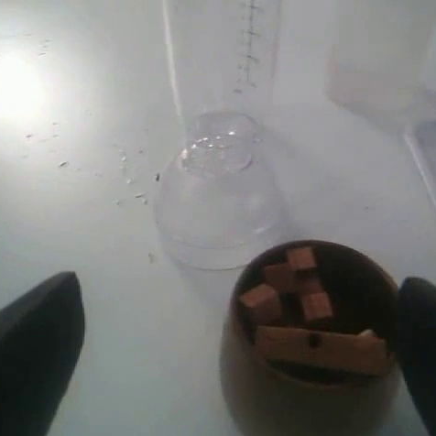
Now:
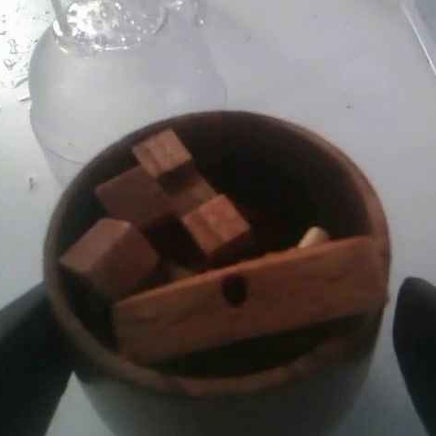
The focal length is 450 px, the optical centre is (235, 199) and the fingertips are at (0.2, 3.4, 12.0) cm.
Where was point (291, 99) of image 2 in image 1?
[328, 200]
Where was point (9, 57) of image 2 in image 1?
[122, 164]
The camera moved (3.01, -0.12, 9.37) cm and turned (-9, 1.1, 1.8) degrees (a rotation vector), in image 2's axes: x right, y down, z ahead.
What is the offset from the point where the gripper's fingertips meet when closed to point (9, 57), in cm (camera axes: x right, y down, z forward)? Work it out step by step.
Match in image 1: (122, 164)
Lens distortion: small
Corrected for the turn = (122, 164) rotated by (9, -1.1, -1.8) degrees = (108, 95)
Shift in x = 108 - 9 = 99 px
Pixels from centre = 108 - 235 = -127 px
Depth = (focal length · move right - pixels from centre · move ahead) / shift = (450 · 3.01 - (-127) · 9.37) / 99 = (1354.5 - (-1189.99)) / 99 = 2544.49 / 99 = 25.7 cm
Right of the camera ≈ -12.7 cm
Down from the camera ≈ -8.0 cm
From the fingertips = (right, down, depth) - fingertips = (-12.7, -8.0, 25.7) - (0.2, 3.4, 12.0) = (-12.9, -11.4, 13.7) cm
Between the fingers? no
